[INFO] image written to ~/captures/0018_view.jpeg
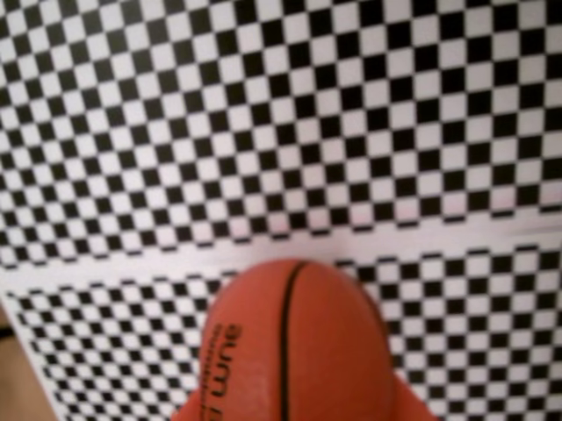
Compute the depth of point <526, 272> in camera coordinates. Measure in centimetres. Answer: Around 9.1 centimetres.
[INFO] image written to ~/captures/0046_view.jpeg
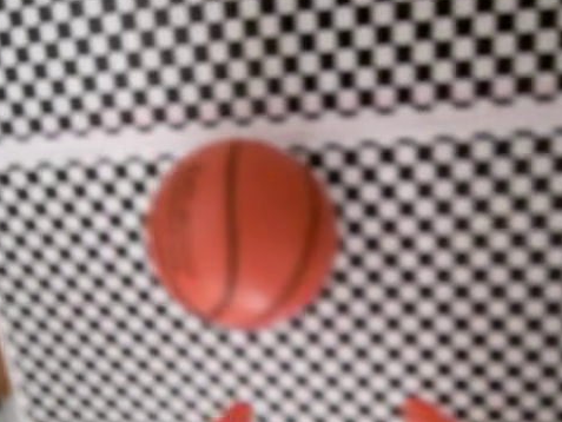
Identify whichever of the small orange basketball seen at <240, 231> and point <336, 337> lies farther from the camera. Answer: Point <336, 337>.
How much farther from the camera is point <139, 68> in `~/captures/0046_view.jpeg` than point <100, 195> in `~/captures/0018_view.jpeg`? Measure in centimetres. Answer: 5.4 centimetres.
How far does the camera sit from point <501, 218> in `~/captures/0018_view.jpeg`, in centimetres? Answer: Around 8.8 centimetres.
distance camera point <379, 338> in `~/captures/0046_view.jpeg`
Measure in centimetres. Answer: Around 17.1 centimetres.
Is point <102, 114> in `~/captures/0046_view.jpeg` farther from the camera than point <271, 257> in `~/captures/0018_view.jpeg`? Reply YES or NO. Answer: YES.
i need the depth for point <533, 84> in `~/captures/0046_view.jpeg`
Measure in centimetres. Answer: Around 13.8 centimetres.
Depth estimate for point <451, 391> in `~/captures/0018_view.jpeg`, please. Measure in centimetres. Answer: Around 10.4 centimetres.
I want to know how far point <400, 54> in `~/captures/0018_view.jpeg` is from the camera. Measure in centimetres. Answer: Around 8.1 centimetres.
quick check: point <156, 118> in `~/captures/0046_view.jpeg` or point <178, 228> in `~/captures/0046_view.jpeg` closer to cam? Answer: Point <178, 228> in `~/captures/0046_view.jpeg`.
